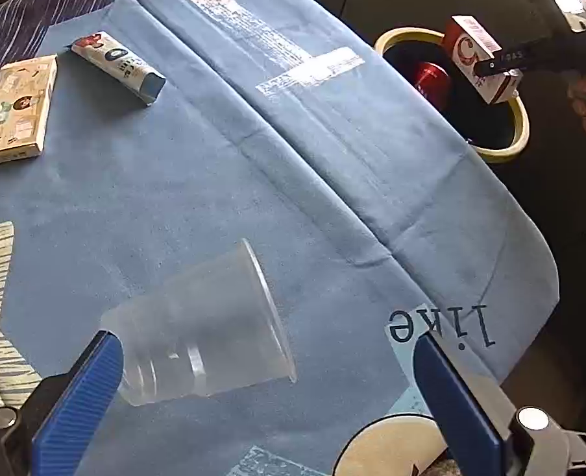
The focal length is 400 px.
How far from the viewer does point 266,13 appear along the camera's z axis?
37.1 centimetres

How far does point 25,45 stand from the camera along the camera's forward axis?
295 mm

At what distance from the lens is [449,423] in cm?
9.0

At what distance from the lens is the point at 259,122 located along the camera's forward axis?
30.2 centimetres

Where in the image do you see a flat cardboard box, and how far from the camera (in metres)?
(18, 111), 0.250 metres

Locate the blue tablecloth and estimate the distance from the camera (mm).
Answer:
[271,170], 285 mm

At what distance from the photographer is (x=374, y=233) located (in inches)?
11.02

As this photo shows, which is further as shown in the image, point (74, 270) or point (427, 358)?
point (74, 270)

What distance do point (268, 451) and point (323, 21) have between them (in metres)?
0.396

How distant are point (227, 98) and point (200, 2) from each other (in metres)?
0.152

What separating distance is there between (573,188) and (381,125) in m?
0.678

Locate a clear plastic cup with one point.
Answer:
[200,325]

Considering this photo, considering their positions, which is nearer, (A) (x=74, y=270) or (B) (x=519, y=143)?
(A) (x=74, y=270)

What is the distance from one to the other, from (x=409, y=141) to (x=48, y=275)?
297 mm

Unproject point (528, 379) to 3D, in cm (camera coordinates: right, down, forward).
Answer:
(73.2, 43.5, 102.1)

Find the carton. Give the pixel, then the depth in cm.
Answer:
(469, 43), 42.2 cm

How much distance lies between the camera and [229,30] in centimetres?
34.7

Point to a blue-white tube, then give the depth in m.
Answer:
(119, 66), 0.271 m

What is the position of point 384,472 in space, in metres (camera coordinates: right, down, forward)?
(0.058, 0.143, 0.209)

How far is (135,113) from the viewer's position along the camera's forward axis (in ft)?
0.934

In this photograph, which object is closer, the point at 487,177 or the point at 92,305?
the point at 92,305

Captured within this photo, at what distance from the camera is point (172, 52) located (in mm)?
320
